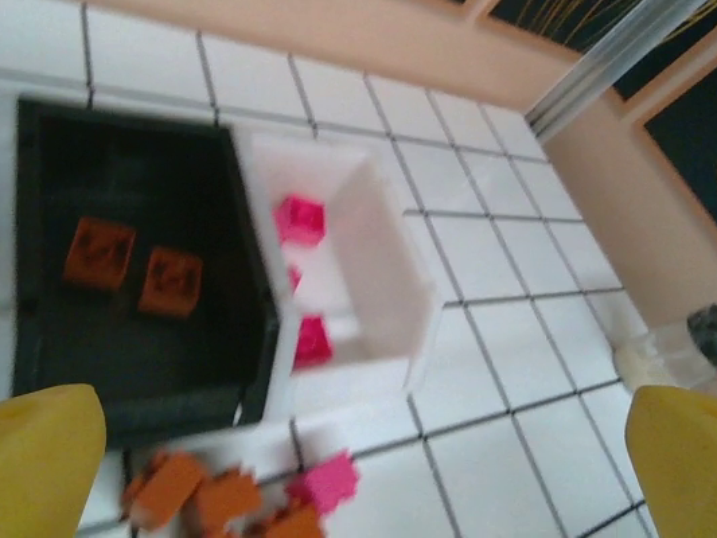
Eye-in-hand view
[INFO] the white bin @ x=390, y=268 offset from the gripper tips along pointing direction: 260 mm
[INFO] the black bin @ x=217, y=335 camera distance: 329 mm
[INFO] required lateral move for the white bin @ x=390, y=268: right
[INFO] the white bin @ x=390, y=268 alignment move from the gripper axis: right by 23 mm / down by 131 mm
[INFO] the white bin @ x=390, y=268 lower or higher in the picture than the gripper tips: higher
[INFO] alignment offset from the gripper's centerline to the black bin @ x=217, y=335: left by 88 mm / down by 139 mm
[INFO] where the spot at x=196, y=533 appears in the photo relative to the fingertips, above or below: below
